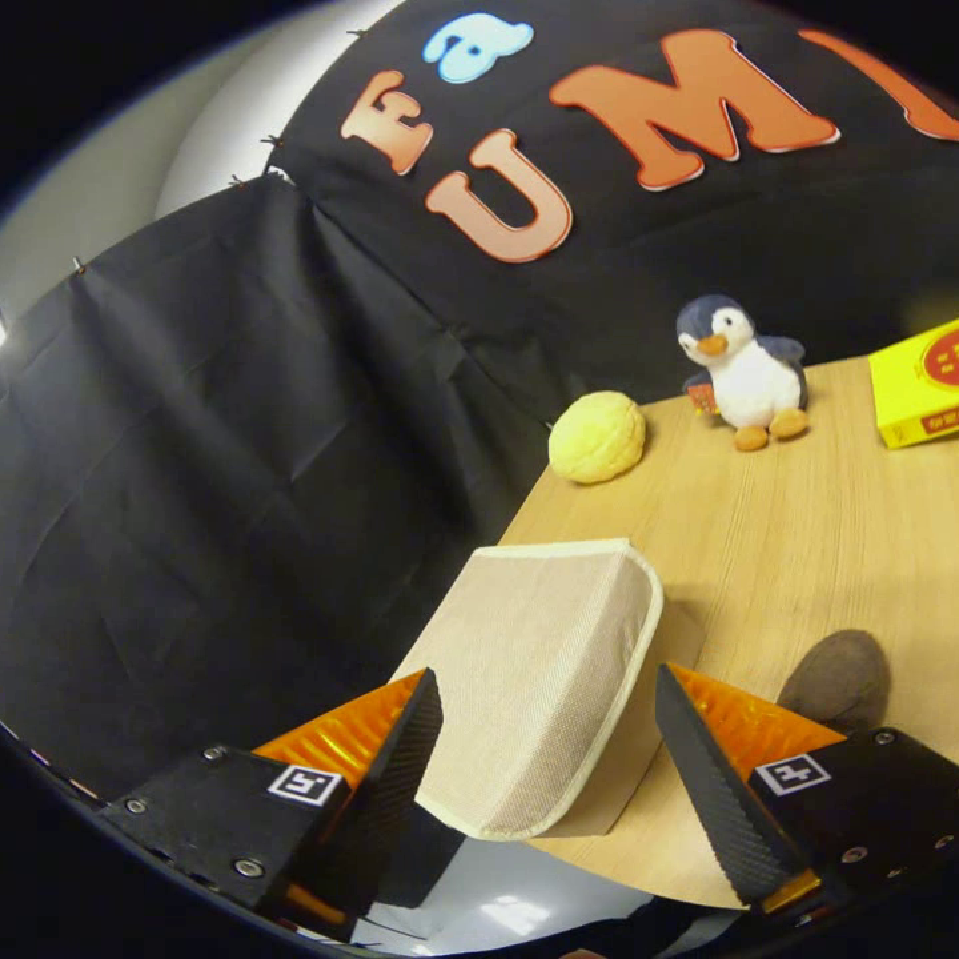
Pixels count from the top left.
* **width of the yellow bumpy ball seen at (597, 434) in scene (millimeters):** 159
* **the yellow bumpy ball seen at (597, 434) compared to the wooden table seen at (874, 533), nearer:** wooden table
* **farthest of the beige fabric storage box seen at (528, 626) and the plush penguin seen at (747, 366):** plush penguin
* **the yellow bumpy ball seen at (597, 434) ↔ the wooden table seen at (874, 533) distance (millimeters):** 437
